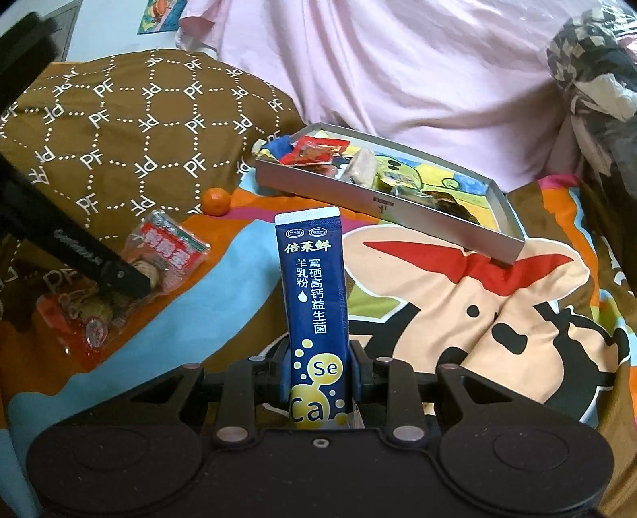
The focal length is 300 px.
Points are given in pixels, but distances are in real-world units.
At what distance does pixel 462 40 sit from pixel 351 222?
48.1 cm

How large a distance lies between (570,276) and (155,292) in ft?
1.363

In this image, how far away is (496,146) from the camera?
48.5cm

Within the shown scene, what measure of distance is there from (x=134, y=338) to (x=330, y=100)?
515 mm

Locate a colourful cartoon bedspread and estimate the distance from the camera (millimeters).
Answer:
(457, 295), 272 millimeters

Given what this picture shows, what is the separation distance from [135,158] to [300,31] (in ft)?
1.278

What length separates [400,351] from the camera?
22.7cm

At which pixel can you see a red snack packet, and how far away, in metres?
(313, 152), 0.419 metres

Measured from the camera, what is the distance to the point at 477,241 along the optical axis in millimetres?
314

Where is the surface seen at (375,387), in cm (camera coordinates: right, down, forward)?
(1.9, 4.2, 9.1)

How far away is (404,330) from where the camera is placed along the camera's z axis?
9.82 inches

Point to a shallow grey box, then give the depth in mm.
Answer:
(402, 214), 330 mm

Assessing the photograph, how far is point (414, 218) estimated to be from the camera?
327mm

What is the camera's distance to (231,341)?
0.675 feet

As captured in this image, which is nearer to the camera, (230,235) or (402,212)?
(230,235)

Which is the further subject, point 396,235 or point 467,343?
point 396,235

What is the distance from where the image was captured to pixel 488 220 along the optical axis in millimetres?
403

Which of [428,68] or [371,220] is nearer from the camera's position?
[371,220]

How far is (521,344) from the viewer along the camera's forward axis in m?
0.194

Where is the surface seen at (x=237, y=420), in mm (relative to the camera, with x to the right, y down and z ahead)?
(-18, 36, 59)
